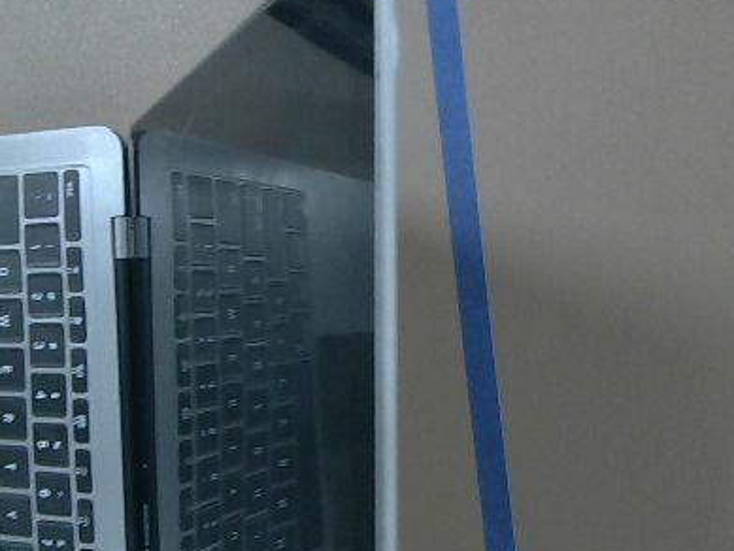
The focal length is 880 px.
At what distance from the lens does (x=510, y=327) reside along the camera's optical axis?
303mm

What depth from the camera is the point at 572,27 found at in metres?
0.296

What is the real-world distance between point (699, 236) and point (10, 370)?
24.6 cm

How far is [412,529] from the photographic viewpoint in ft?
1.024

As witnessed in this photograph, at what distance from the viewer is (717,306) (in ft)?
0.942

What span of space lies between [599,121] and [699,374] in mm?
88

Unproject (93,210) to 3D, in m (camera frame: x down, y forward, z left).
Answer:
(-0.023, 0.309, 0.098)

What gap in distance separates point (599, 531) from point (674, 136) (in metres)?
0.132

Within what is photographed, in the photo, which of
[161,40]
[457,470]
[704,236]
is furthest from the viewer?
[161,40]

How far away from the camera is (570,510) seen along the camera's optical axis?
0.983 ft

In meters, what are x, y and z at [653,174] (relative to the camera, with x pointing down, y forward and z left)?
(-0.032, 0.291, -0.092)

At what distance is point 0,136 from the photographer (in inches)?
12.79

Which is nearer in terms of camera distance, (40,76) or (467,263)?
(467,263)

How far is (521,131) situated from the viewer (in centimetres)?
30.1

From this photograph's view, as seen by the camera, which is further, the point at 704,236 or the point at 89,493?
the point at 89,493

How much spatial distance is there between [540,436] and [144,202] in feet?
0.529

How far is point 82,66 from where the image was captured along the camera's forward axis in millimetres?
337

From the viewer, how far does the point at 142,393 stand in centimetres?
31.1

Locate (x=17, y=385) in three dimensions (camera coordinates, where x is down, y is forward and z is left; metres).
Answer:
(0.041, 0.319, 0.131)

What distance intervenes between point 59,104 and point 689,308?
9.57 inches

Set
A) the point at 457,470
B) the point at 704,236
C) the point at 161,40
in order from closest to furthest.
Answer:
the point at 704,236 < the point at 457,470 < the point at 161,40

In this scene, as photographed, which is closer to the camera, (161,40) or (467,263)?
(467,263)
